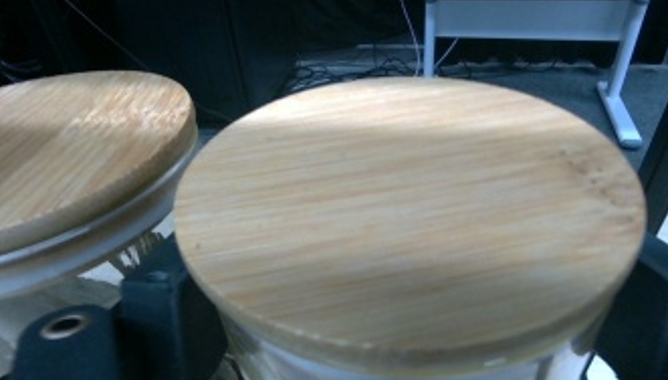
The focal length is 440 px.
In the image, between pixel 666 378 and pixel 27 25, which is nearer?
pixel 666 378

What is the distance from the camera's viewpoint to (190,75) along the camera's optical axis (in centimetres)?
157.6

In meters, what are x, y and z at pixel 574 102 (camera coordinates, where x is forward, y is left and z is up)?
(1.731, -0.983, 0.359)

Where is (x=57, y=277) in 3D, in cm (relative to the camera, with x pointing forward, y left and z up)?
(7.0, 4.2, -1.4)

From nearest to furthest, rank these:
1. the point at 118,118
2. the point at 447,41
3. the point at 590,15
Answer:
the point at 118,118 → the point at 590,15 → the point at 447,41

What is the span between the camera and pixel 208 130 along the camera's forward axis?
66.70 inches

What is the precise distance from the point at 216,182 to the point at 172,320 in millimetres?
23

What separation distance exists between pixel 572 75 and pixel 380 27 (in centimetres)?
90.0

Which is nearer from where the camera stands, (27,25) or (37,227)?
(37,227)

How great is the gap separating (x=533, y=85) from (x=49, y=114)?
2.054 meters

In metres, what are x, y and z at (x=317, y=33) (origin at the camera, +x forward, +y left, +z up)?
(2.093, 0.072, 0.740)

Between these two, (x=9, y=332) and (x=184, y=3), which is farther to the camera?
(x=184, y=3)

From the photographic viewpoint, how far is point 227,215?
0.069 meters

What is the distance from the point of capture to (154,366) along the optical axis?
7.1 centimetres

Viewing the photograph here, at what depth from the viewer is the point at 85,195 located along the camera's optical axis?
72 millimetres

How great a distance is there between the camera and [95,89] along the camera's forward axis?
0.342 feet

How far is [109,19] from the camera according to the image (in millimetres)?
1470

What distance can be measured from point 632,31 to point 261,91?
1404 millimetres

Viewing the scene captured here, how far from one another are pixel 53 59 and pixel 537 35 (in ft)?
5.410

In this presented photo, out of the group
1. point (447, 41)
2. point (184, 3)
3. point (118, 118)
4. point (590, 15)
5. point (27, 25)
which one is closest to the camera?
point (118, 118)

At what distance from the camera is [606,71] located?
193.1cm

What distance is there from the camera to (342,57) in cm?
212.6
